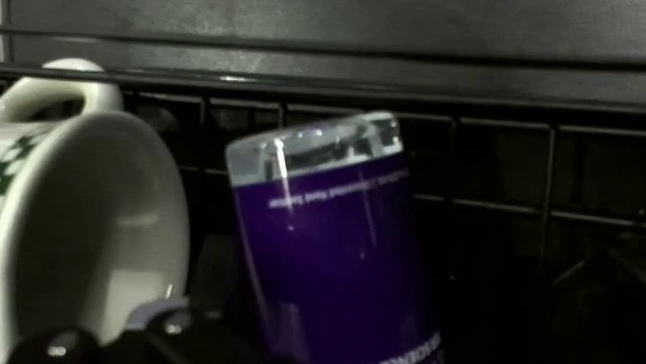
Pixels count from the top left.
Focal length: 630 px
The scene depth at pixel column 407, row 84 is 239 mm.
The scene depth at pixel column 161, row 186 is 205 mm.
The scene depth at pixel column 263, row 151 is 156 mm.
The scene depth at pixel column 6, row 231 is 141 mm.
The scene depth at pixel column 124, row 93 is 214 mm.
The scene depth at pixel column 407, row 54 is 237 mm.
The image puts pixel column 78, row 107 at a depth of 212 mm.
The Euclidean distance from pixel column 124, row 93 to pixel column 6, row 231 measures 85 mm.
